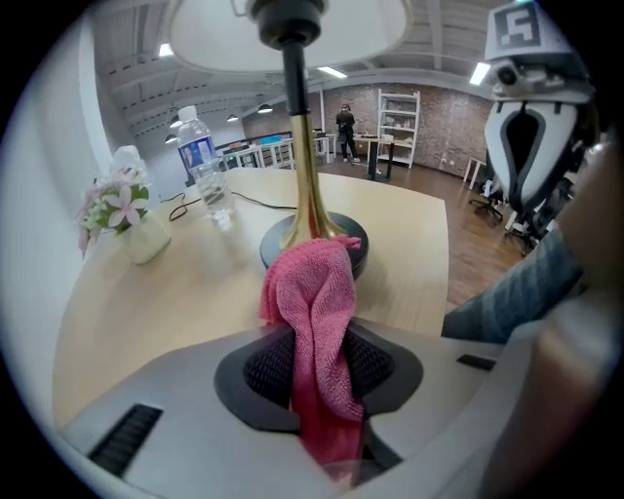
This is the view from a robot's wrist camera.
Prompt: Which has more distance from the camera: the point at (416, 199) or the brass stem near (306, 165)? Tell me briefly.
Response: Farther: the point at (416, 199)

Prompt: Tell me if the pink cloth near (317, 313) is nearer to the camera than 20 centimeters. Return a boolean.
Response: true

Prompt: Give me the range from the camera to the point at (271, 174). Tell me briefly.
Response: 50.5 centimeters.

Prompt: Depth reading at the point at (383, 119)? Tell me briefly.
Response: Maybe 286.3 centimeters.

